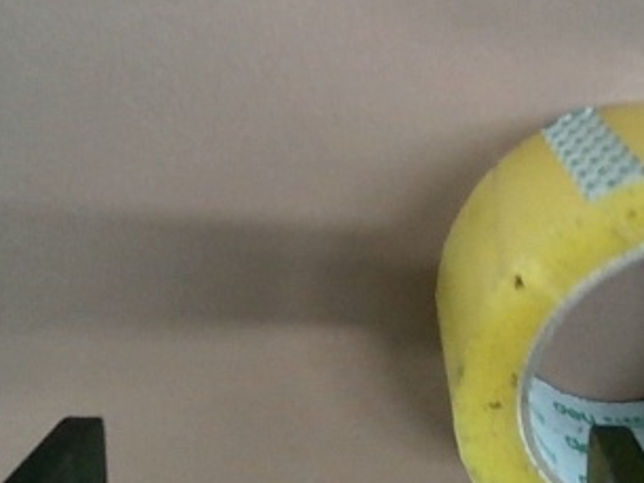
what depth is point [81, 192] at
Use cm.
approx. 21.6 cm
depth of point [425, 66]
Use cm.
approx. 19.6 cm
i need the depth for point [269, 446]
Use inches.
approx. 9.7 in
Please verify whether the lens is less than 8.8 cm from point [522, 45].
no
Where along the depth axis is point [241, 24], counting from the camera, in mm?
approx. 195 mm
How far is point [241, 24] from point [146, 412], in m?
approx. 0.115 m
